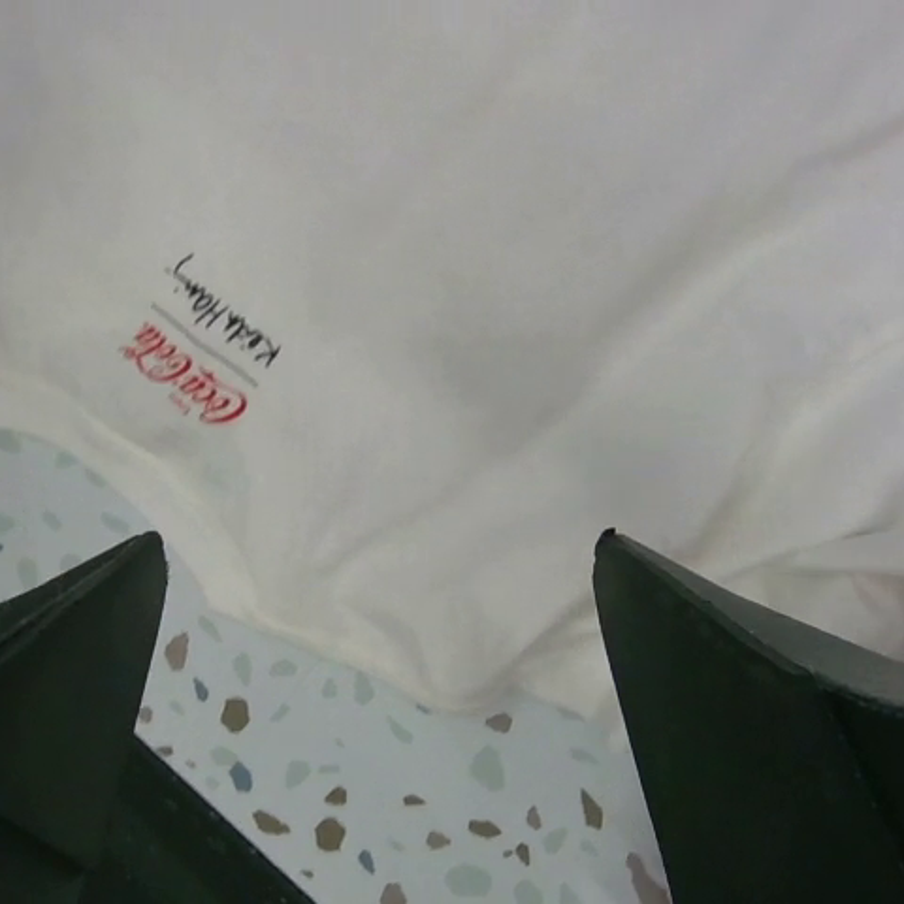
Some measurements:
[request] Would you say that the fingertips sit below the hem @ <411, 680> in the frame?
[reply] No.
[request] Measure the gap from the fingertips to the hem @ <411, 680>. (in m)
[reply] About 0.183 metres.
